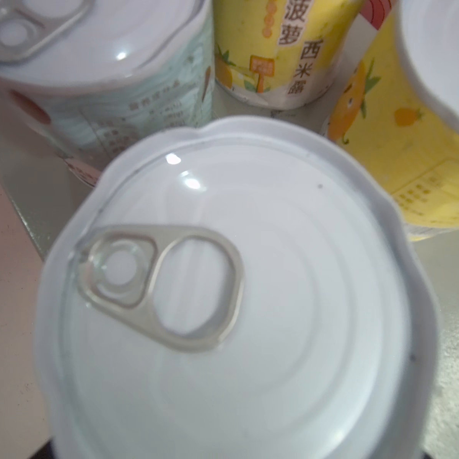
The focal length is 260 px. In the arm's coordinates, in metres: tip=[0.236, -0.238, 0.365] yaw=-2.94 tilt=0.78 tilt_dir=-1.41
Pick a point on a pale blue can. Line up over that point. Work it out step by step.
Pale blue can: at (95, 59)
Spot straight below the gripper: (213, 327)
Offset right in the picture ≈ -0.035 m
Offset up in the picture ≈ 0.077 m
Picture right, in the arm's axes = (cos(yaw), sin(yaw)) = (cos(-2.94), sin(-2.94)) = (-0.980, -0.200)
Picture up, in the arm's axes = (-sin(yaw), cos(yaw)) = (0.200, -0.980)
Move = offset right * picture right + offset up * picture up = -0.035 * (-0.980, -0.200) + 0.077 * (0.200, -0.980) = (0.050, -0.068) m
Goal = tip + move = (0.236, -0.238) + (0.050, -0.068) = (0.286, -0.306) m
Length of the move = sqrt(0.050^2 + (-0.068)^2) = 0.084 m
Already lined up (within 0.02 m)? 0.084 >= 0.02, so no
